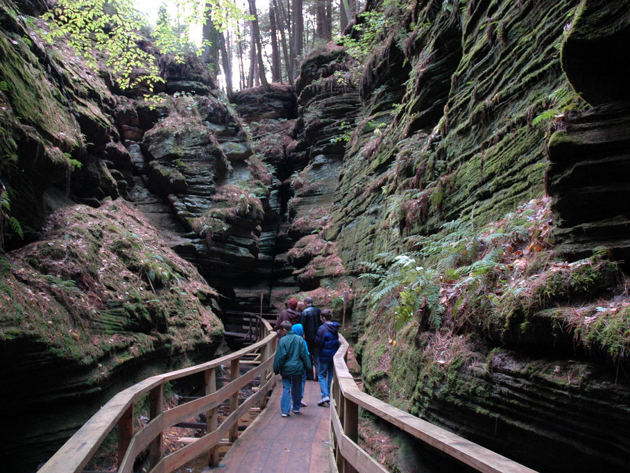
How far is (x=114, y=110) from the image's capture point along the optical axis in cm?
1551

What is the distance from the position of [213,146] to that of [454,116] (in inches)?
479

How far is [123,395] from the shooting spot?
2.88 m

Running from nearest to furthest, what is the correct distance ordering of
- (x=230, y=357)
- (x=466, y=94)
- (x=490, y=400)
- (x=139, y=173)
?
1. (x=490, y=400)
2. (x=230, y=357)
3. (x=466, y=94)
4. (x=139, y=173)

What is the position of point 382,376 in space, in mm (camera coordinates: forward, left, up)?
(5453, -984, -2028)

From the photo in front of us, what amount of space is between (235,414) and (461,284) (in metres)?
3.95

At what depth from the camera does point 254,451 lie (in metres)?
5.43

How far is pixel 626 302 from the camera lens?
2433 millimetres

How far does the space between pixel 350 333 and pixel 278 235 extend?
10020mm

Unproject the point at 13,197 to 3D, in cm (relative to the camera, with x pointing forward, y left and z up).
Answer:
(654, 530, 68)

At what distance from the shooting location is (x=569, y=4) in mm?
4943

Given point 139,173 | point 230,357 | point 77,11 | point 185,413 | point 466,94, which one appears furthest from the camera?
point 139,173

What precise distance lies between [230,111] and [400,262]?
14.9m

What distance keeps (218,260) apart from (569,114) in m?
14.0

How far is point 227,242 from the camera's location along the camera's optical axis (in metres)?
16.0

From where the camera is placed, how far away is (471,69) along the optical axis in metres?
7.10

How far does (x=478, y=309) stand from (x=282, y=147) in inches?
801

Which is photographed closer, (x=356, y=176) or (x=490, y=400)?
(x=490, y=400)

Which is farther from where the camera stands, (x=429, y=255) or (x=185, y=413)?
(x=429, y=255)

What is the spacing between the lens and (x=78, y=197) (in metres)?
10.4

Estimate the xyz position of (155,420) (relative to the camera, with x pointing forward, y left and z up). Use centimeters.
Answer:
(348, 149, -172)

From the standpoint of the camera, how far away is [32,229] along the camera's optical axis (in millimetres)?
7178

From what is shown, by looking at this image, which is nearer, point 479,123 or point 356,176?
point 479,123
